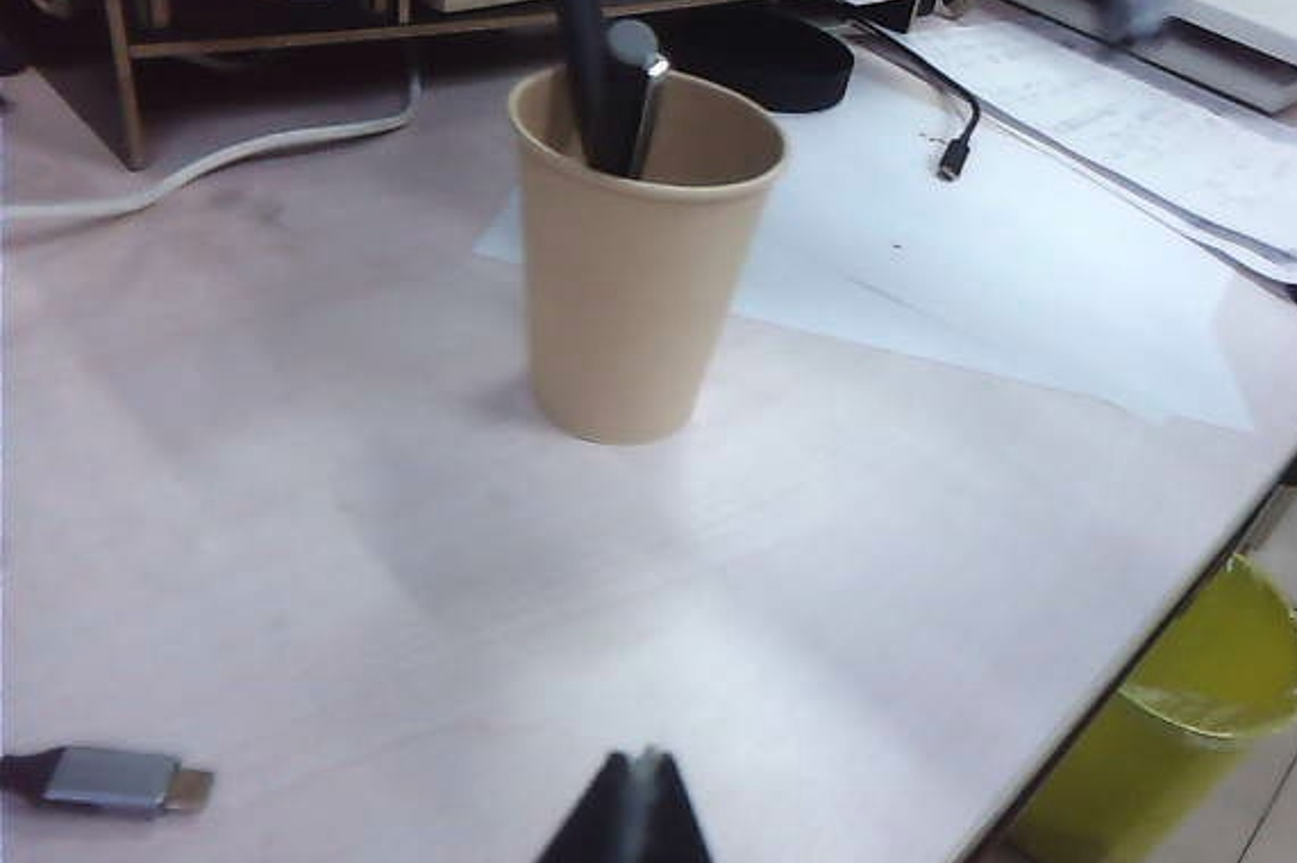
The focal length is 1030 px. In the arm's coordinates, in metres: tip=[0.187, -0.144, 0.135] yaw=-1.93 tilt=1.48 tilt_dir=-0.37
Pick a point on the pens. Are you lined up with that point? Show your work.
Pens: pixel (593, 62)
Going straight down, the gripper lands: below the image
Offset right in the image ≈ -0.031 m
Offset up in the image ≈ 0.190 m
Image right, in the arm's axes = (cos(yaw), sin(yaw)) = (cos(-1.93), sin(-1.93)) = (-0.352, -0.936)
Image up, in the arm's axes = (-sin(yaw), cos(yaw)) = (0.936, -0.352)
Move = offset right · image right + offset up · image up = -0.031 · (-0.352, -0.936) + 0.190 · (0.936, -0.352) = (0.189, -0.038) m
New position = tip + move = (0.187, -0.144) + (0.189, -0.038) = (0.376, -0.182) m
Length of the move = √(0.189² + (-0.038)²) = 0.193 m
Lined up (within 0.02 m)? 0.193 ≥ 0.02, so no
